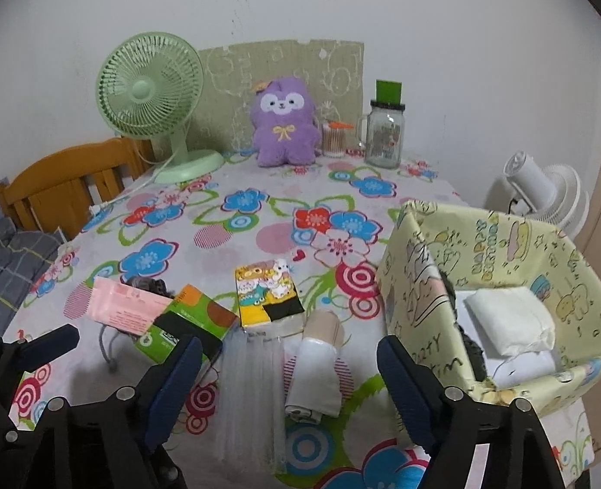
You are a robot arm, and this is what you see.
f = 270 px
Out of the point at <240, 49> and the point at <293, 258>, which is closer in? the point at <293, 258>
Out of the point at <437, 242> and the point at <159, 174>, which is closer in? the point at <437, 242>
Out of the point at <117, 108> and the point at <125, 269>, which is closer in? the point at <125, 269>
